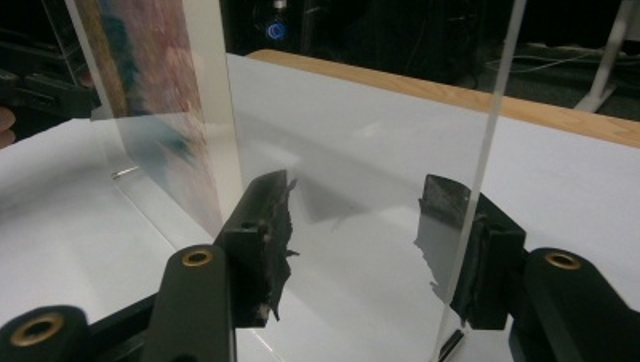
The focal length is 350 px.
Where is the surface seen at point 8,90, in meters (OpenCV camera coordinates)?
(-0.232, -0.067, 0.260)

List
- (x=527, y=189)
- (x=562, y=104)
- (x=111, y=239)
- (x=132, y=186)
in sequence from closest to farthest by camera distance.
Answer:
(x=527, y=189)
(x=111, y=239)
(x=132, y=186)
(x=562, y=104)

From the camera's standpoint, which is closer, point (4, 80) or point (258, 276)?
point (258, 276)

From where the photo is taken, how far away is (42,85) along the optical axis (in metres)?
0.259

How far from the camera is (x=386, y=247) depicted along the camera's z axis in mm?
84

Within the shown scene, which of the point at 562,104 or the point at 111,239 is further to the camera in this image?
the point at 562,104

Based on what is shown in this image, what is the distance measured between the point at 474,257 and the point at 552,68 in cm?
203.8

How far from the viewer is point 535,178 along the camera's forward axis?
253mm

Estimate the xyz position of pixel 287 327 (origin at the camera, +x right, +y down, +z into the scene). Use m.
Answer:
(-0.018, 0.083, 0.196)

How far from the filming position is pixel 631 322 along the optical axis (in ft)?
0.172

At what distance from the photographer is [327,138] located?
0.276 ft

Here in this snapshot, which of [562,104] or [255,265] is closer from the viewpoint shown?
[255,265]

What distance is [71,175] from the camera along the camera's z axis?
14.65 inches

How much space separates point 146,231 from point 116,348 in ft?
0.798

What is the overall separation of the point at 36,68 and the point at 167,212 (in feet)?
0.485

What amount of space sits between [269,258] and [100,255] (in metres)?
0.250

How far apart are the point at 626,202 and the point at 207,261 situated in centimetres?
27.0

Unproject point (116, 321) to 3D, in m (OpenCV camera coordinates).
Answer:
(-0.037, 0.025, 0.063)

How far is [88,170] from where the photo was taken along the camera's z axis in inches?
14.73

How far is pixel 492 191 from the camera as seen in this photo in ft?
0.821

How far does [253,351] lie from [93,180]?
275 millimetres

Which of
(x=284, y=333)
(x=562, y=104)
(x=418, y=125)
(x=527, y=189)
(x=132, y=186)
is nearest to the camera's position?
(x=418, y=125)

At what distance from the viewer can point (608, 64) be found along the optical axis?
4.344ft
